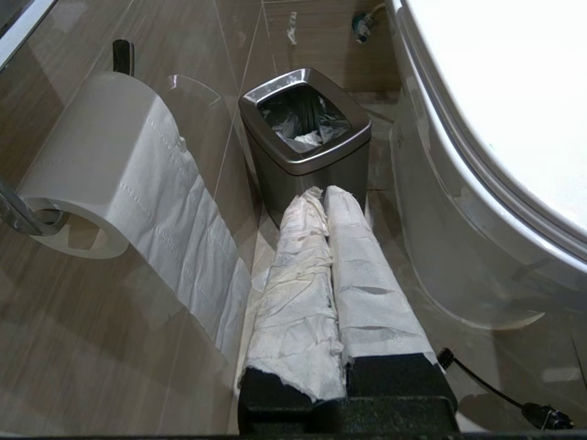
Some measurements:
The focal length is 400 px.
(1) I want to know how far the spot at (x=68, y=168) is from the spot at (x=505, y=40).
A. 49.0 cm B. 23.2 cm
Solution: A
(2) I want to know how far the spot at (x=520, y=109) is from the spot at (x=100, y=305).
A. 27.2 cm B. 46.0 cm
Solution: B
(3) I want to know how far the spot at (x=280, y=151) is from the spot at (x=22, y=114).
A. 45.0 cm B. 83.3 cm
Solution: A
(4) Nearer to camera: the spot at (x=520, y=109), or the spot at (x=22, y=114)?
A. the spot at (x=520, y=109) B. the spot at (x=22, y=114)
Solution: B
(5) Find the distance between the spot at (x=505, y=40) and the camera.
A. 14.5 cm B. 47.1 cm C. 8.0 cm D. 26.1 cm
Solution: B
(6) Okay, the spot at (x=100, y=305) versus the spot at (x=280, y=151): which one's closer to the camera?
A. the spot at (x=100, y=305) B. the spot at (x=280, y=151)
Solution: A
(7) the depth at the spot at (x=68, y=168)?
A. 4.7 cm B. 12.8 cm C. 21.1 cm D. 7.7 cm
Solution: C
